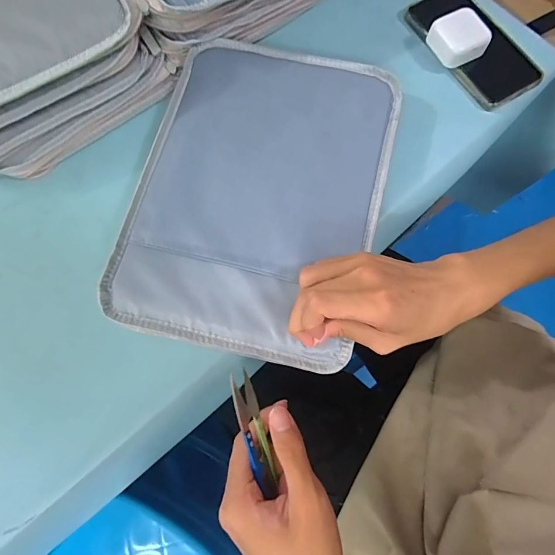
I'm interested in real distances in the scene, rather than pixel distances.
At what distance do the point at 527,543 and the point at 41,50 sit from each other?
23.24 inches

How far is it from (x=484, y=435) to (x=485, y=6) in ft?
1.657

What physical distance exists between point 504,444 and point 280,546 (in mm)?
301

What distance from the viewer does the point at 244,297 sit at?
339mm

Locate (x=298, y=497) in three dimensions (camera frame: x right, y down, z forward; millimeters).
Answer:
(15, 152, 262)

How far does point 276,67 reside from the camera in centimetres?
39.9

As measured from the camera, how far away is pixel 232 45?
0.406 meters

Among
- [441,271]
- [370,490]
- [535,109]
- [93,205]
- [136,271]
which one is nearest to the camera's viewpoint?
[441,271]

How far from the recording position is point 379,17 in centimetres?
46.1

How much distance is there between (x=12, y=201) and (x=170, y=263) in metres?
0.194

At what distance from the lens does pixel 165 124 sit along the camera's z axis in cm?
37.9

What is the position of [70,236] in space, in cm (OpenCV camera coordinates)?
(-21.3, -4.2, 39.0)

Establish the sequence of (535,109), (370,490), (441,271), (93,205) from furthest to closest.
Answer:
(535,109)
(370,490)
(93,205)
(441,271)

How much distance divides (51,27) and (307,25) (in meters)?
0.278

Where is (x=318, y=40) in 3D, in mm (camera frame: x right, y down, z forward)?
(49, -286, 457)

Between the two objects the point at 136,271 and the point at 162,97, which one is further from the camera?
the point at 162,97

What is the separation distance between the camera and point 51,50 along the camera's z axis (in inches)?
12.99

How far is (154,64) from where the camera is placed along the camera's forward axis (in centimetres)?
40.5

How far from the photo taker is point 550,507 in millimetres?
331

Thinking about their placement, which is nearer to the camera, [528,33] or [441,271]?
[441,271]

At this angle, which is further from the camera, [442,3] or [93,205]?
[442,3]

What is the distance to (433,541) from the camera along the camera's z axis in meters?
0.394

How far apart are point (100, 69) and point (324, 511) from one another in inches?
16.85
